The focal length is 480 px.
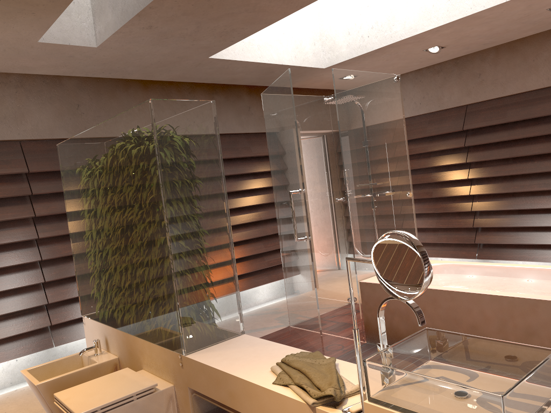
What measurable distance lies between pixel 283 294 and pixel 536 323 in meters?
3.56

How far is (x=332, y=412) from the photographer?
1526 mm

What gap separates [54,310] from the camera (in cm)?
418

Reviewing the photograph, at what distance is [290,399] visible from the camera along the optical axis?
5.47ft

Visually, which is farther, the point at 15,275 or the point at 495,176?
the point at 495,176

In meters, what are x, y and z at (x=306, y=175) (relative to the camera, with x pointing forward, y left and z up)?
(4.74, -0.31, 0.31)

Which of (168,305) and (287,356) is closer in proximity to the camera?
(287,356)

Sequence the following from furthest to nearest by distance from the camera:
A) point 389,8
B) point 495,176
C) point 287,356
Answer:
point 495,176 → point 389,8 → point 287,356

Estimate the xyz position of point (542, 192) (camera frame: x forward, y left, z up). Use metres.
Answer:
(5.03, -2.81, 0.14)

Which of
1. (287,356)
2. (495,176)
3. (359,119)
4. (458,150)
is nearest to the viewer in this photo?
(287,356)

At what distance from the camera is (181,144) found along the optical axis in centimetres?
226

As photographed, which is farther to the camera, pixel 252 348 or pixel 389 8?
pixel 389 8

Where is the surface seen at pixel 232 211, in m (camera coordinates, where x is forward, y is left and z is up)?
(5.47, 0.50, -0.06)

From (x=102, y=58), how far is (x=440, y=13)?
2.78 m

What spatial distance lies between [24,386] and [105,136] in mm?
2417

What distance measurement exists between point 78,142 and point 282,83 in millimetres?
1619

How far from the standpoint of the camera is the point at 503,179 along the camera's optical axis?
17.4 ft

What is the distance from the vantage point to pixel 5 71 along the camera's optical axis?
3.77 m

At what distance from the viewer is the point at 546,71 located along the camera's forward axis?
4.84 m

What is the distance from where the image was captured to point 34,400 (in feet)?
11.4

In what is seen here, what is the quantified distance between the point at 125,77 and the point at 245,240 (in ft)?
7.12

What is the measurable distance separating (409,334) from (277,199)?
162 cm

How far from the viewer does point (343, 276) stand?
5.02m
